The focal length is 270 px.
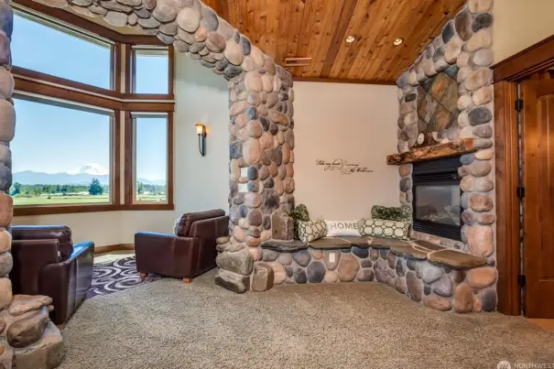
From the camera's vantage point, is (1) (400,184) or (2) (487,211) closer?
(2) (487,211)

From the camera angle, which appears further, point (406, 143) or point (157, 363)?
point (406, 143)

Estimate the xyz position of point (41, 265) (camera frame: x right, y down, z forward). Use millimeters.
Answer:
(-1924, 659, 2120)

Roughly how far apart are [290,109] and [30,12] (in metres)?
4.51

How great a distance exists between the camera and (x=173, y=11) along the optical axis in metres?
2.37

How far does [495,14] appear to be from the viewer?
2.66 meters

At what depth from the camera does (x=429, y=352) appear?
6.22ft

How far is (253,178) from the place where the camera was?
3221mm

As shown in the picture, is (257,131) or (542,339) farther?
(257,131)

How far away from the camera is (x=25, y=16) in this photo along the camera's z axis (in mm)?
4230

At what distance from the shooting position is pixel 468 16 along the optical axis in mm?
2770

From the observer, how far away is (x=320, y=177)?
402 cm

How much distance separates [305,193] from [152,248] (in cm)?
223

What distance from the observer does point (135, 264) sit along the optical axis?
4.19 m

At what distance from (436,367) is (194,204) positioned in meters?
4.26

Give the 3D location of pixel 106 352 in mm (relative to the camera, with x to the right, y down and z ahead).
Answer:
(-1234, 1214, 1877)

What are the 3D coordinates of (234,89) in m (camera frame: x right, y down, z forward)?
(-0.53, -1.20, 3.36)

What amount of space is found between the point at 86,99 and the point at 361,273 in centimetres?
538

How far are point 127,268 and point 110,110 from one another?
3.05m

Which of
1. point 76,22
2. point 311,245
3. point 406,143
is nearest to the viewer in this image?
point 311,245

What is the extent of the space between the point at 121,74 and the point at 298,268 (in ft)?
16.3

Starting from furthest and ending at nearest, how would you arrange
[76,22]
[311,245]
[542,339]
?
1. [76,22]
2. [311,245]
3. [542,339]

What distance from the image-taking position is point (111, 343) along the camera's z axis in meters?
1.99
